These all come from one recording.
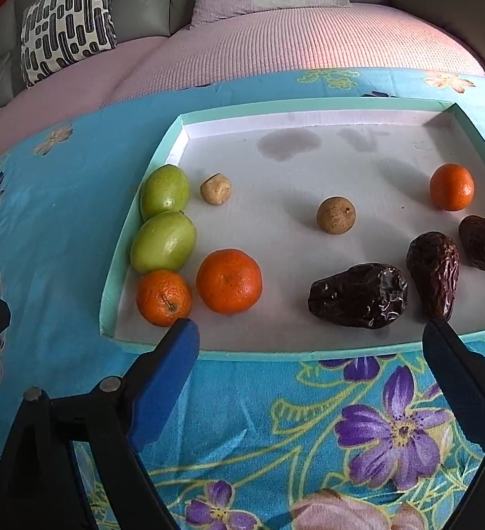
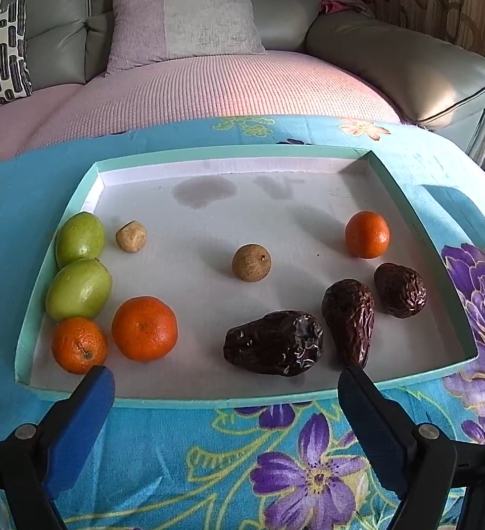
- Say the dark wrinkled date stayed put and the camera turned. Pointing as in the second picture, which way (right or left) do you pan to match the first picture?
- left
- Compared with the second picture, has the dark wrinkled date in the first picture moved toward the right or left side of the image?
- right
